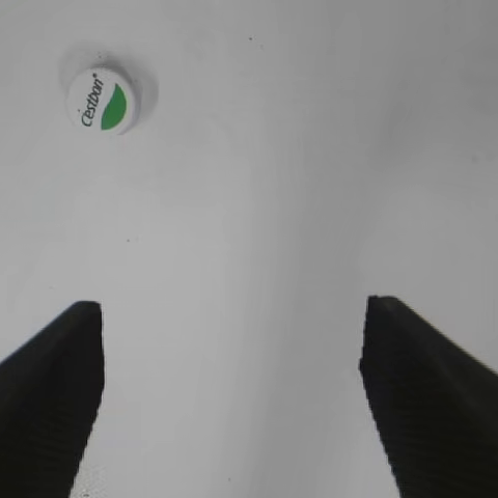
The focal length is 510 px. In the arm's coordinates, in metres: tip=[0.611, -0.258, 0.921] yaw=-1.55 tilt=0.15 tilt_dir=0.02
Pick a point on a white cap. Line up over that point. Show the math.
White cap: pixel (102, 101)
Going straight down, the gripper lands at: (231, 209)
Error right in the image ≈ -0.056 m
Error up in the image ≈ 0.051 m
Image right, in the arm's axes = (cos(yaw), sin(yaw)) = (cos(-1.55), sin(-1.55)) = (0.021, -1.000)
Image up, in the arm's axes = (-sin(yaw), cos(yaw)) = (1.000, 0.021)
Move = error right × image right + error up × image up = -0.056 × (0.021, -1.000) + 0.051 × (1.000, 0.021) = (0.050, 0.057) m
New position = tip + move = (0.611, -0.258) + (0.050, 0.057) = (0.661, -0.201) m
Length of the move = √(0.050² + 0.057²) = 0.076 m
Already lined up (within 0.02 m)? 0.076 ≥ 0.02, so no
